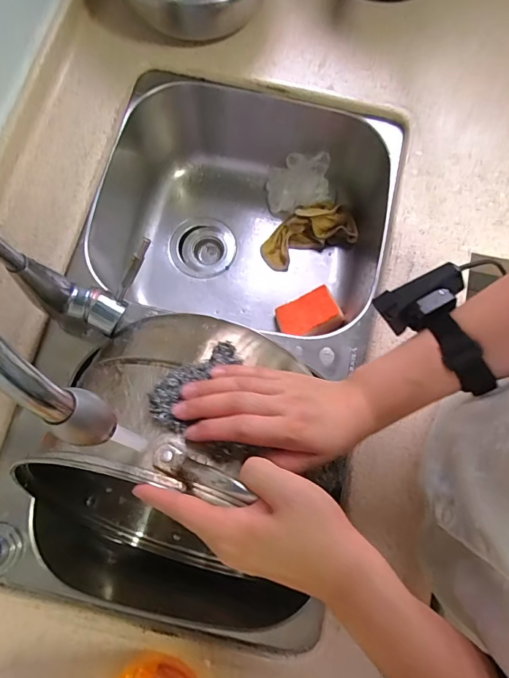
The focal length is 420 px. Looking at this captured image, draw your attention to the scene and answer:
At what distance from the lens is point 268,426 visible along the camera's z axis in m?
0.319

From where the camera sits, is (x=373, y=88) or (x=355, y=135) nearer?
(x=373, y=88)

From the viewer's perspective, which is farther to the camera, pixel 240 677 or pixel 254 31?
pixel 254 31

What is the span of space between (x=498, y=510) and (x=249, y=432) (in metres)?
0.163

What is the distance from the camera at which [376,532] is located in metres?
0.435

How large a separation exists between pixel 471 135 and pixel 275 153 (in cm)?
31.8

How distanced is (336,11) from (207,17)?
217 mm

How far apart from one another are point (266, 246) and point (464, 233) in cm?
30.8

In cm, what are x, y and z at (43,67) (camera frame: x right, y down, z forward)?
(-28.0, -36.0, 55.4)

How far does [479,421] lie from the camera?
27.0cm

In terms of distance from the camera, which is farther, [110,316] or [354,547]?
[110,316]

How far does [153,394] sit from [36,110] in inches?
17.95

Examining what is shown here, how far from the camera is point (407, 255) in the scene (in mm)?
518

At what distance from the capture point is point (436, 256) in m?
0.518

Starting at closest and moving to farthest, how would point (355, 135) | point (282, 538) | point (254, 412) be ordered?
point (282, 538), point (254, 412), point (355, 135)

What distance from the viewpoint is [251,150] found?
75.9cm

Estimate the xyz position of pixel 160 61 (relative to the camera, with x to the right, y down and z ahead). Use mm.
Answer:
(-132, -390, 588)

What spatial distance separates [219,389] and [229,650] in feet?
0.933

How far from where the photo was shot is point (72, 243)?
0.519 meters

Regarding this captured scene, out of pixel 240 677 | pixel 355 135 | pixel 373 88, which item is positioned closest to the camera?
pixel 240 677

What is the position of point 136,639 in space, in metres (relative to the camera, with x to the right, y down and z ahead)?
(-0.117, 0.297, 0.413)

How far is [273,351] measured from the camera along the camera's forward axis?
433 millimetres

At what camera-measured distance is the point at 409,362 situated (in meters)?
0.343
